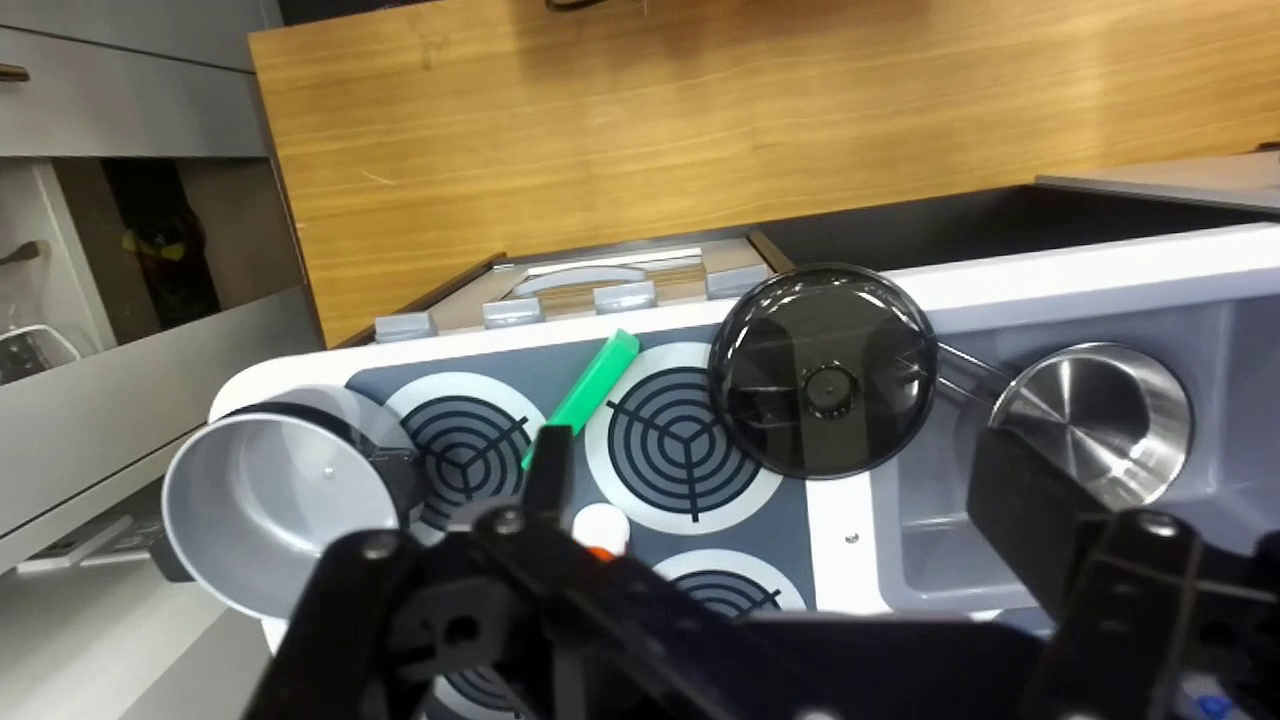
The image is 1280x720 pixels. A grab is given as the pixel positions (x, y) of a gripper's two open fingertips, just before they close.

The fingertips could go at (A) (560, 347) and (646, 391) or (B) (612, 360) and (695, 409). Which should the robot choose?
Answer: A

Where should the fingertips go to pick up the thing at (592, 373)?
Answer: [[576, 348], [632, 388]]

